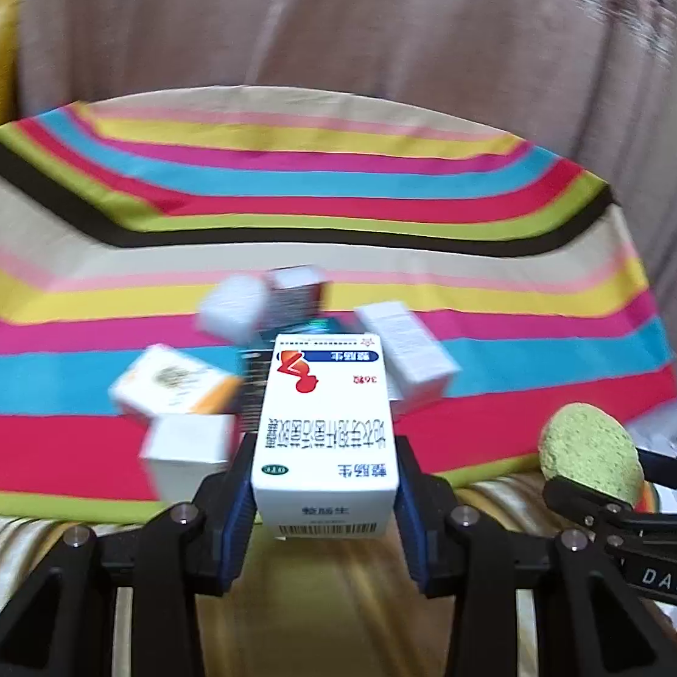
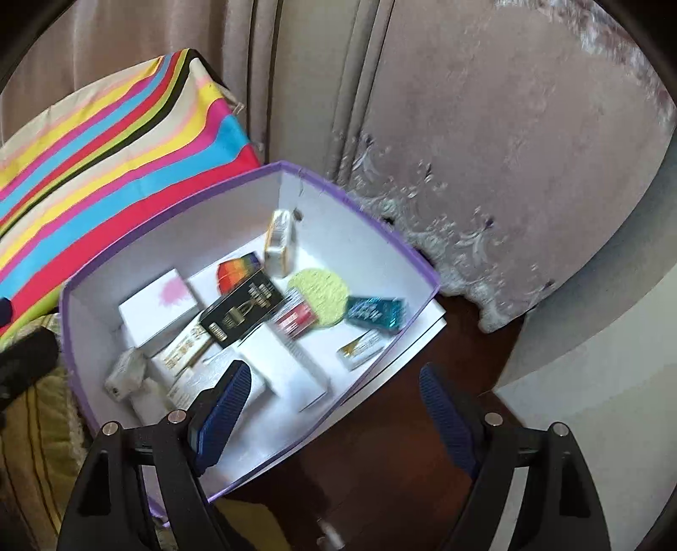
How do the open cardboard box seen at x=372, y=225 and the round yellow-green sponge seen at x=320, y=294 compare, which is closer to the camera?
open cardboard box
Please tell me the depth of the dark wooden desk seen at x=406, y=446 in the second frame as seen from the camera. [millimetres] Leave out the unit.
694
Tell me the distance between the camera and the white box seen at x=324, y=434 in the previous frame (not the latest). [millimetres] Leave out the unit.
110
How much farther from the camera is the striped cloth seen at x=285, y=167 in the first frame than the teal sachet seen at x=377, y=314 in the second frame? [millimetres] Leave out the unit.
278
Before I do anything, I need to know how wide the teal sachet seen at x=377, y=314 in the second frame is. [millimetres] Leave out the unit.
33
